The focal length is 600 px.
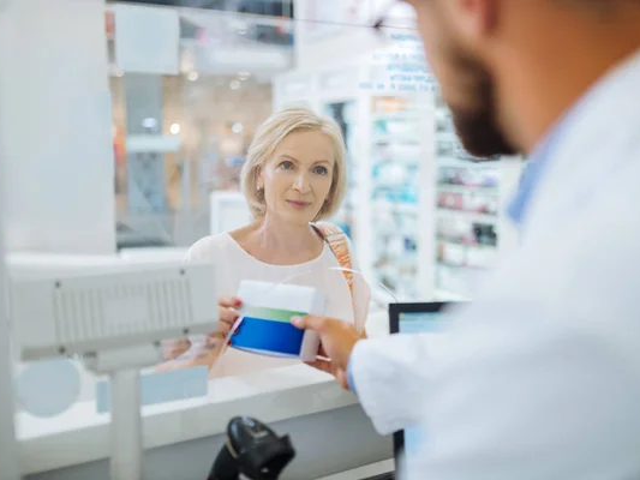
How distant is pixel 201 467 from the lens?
109 centimetres

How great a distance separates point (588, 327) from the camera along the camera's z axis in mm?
420

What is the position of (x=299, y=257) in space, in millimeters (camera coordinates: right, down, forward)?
(-47, 40, 1375)

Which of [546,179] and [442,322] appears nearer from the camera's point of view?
[546,179]

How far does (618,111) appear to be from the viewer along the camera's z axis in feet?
1.54

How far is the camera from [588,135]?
479mm

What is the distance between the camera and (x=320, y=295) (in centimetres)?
113

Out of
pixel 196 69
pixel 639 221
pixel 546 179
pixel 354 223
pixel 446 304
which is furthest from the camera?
pixel 354 223

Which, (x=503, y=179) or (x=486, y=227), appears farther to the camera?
(x=486, y=227)

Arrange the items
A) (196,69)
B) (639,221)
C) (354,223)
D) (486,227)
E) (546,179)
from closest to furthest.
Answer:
1. (639,221)
2. (546,179)
3. (196,69)
4. (354,223)
5. (486,227)

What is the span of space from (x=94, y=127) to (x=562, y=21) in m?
0.82

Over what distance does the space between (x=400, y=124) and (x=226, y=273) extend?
11.6 ft

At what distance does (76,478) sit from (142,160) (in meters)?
0.62

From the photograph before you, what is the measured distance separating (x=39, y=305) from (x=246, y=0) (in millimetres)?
1015

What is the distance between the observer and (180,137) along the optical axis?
1320 millimetres

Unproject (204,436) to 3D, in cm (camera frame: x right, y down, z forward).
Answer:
(-21, 36, 108)

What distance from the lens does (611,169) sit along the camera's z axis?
461mm

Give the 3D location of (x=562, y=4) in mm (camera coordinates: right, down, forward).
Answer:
(215, -209, 529)

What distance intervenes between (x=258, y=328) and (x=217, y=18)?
2.53 ft

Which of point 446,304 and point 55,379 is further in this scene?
point 446,304

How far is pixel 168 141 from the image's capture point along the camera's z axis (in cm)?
129

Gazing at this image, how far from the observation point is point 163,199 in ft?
4.32

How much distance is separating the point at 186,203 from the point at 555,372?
1.07 m
